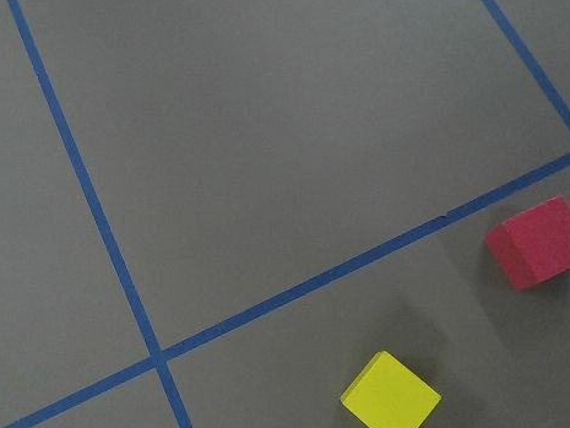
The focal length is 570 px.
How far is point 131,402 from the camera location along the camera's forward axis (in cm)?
46.0

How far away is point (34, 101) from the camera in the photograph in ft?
1.747

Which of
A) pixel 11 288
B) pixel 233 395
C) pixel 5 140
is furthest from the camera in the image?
pixel 5 140

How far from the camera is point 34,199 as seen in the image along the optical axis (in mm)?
508

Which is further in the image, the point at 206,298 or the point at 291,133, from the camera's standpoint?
the point at 291,133

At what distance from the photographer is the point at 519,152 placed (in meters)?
0.499

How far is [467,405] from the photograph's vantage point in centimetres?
45.1

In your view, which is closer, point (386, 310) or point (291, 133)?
point (386, 310)

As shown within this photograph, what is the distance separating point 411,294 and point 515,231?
0.310ft

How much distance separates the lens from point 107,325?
477mm

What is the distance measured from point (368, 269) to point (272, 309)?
8.7cm

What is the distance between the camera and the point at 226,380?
1.516ft

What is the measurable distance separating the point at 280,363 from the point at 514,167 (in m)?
0.256

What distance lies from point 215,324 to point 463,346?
0.201 metres

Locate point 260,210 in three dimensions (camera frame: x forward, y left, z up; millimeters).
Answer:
(496, 22, 3)

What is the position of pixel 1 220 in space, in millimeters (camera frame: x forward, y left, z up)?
(505, 259, -5)

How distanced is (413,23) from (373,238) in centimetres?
20.4

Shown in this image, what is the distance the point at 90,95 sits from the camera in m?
0.531

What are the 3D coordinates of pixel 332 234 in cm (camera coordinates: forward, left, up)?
(48.8, -4.0, -1.8)

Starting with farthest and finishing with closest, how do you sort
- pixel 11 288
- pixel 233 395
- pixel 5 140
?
pixel 5 140 > pixel 11 288 > pixel 233 395

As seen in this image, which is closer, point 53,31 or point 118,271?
point 118,271

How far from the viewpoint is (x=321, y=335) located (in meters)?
0.468

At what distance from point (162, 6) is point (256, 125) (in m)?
0.157
